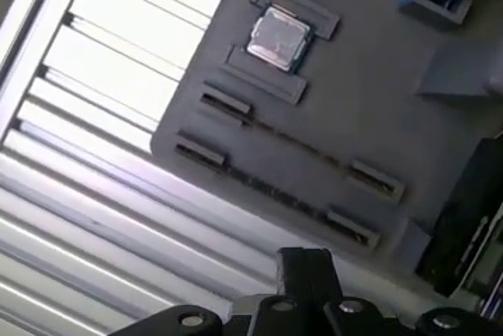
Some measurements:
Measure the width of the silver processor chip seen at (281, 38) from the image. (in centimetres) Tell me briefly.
The breadth of the silver processor chip seen at (281, 38) is about 3.5 cm.

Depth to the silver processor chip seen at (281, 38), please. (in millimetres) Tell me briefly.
From the lens, the silver processor chip seen at (281, 38) is about 356 mm away.

